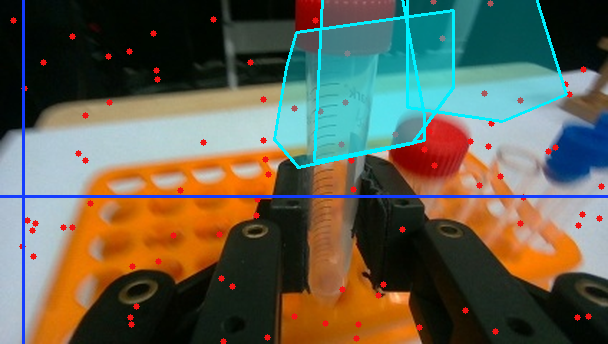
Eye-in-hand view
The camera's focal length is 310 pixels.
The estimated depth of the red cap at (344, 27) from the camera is 5.5 centimeters.
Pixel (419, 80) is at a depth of 49.8 centimeters.
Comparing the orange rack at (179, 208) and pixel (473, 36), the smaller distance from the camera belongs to the orange rack at (179, 208).
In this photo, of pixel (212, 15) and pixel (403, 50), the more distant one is pixel (403, 50).
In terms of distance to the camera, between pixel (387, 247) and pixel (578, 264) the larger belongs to pixel (578, 264).
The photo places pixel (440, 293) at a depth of 6.0 centimeters.
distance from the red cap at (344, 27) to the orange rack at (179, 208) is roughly 13.9 centimeters
